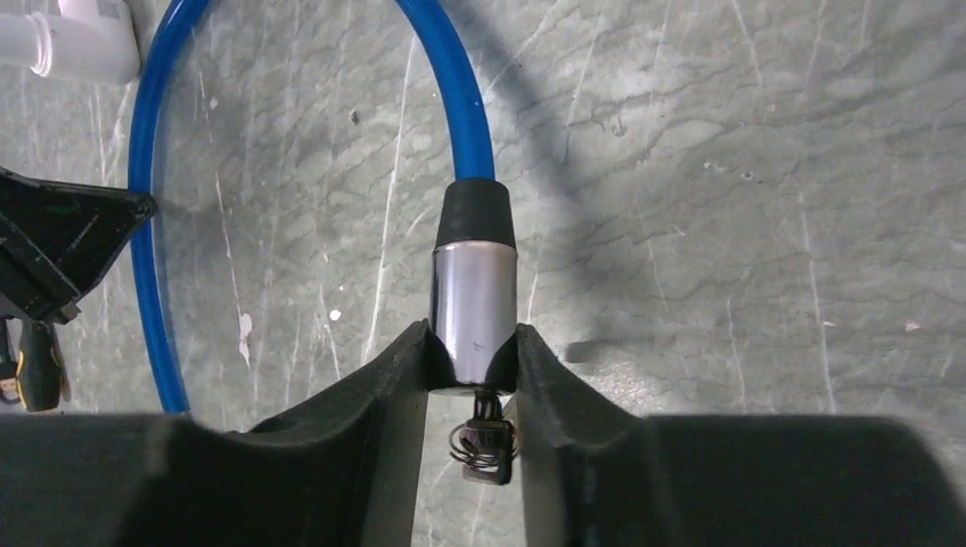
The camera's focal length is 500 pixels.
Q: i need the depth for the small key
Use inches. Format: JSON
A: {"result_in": 5.0}
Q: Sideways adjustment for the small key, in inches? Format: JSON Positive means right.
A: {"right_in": 0.2}
